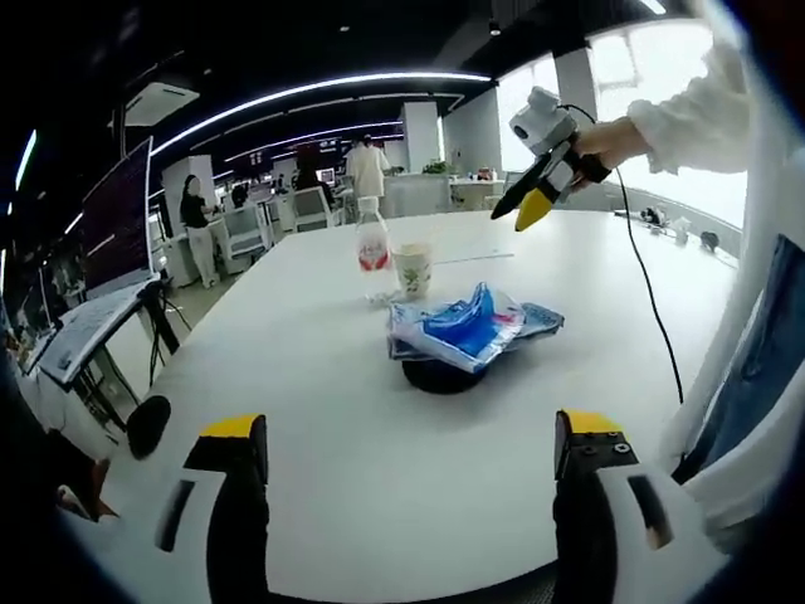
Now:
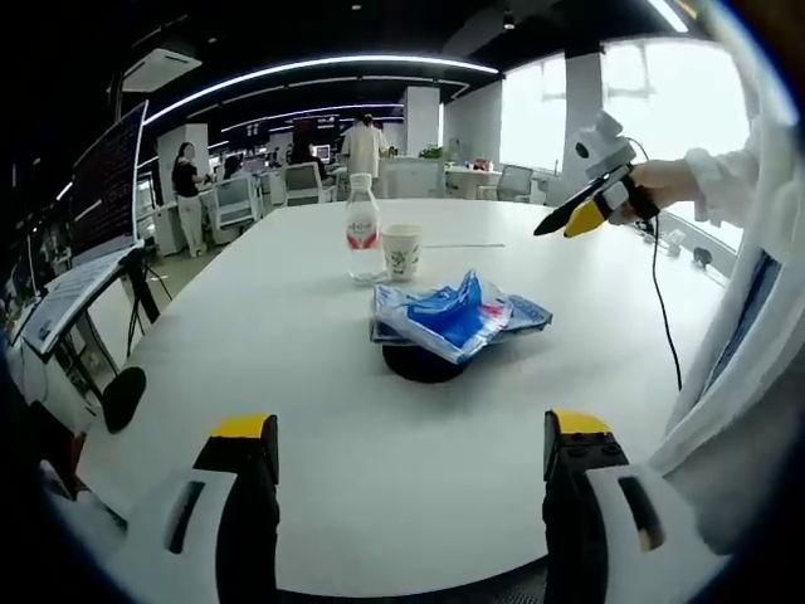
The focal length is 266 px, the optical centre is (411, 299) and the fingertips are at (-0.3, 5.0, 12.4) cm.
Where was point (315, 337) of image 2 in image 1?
[334, 358]
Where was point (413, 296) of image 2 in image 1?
[427, 312]
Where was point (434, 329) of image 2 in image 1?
[449, 341]
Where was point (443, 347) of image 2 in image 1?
[459, 358]
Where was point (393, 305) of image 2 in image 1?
[408, 322]
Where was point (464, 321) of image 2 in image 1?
[478, 331]
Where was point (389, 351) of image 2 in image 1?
[408, 367]
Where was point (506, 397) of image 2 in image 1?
[522, 403]
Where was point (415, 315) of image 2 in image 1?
[431, 329]
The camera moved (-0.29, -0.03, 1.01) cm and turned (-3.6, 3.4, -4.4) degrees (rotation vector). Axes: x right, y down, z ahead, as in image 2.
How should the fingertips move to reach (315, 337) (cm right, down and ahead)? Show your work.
Match in image 1: (334, 358)
Lens distortion: small
Without the rotation = (334, 358) rotated by (3.6, -3.4, 4.4) degrees = (314, 335)
Parallax in y = 335 - 337 = -2 px, too small to triangulate
Estimated depth ≈ 31.5 cm
Right of the camera ≈ -12.0 cm
Down from the camera ≈ 4.8 cm
Offset = (right, down, depth) - fingertips = (-12.0, 4.8, 31.5) - (-0.3, 5.0, 12.4) = (-11.7, -0.2, 19.1) cm
Between the fingers? no
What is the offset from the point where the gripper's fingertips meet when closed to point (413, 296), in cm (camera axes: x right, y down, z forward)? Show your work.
Match in image 1: (427, 312)
Lens distortion: small
Without the rotation = (427, 312) rotated by (3.6, -3.4, 4.4) degrees = (411, 296)
Parallax in x = 411 - 413 = -2 px, too small to triangulate
Estimated depth ≈ 34.1 cm
Right of the camera = (x - centre x) × depth / focal length = (413 - 411) × 34.1 / 266 = 0.3 cm
Down from the camera = (y - centre y) × depth / focal length = (296 - 299) × 34.1 / 266 = -0.4 cm
Offset = (right, down, depth) - fingertips = (0.3, -0.4, 34.1) - (-0.3, 5.0, 12.4) = (0.6, -5.4, 21.7) cm
Between the fingers? no
